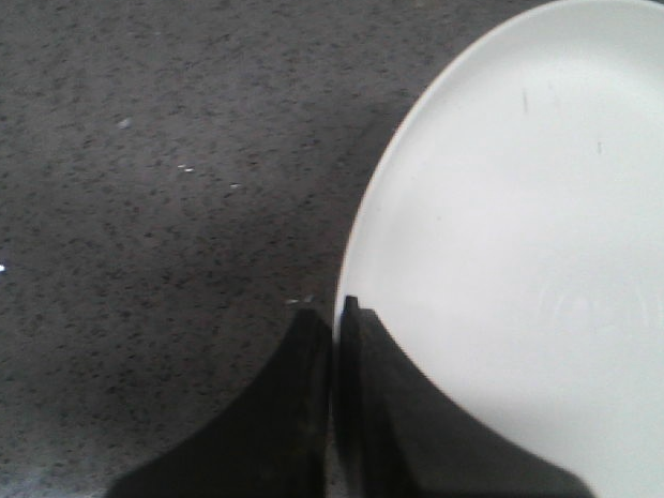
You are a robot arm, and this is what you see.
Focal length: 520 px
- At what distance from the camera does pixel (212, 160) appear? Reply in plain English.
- In this image, the depth of pixel (212, 160) is roughly 24.9 cm.
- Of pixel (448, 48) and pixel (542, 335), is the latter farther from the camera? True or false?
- False
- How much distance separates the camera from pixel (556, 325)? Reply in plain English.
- The camera depth at pixel (556, 325) is 17.0 cm.
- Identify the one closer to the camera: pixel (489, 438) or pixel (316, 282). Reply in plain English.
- Of pixel (489, 438) and pixel (316, 282), the one in front from the camera's view is pixel (489, 438).
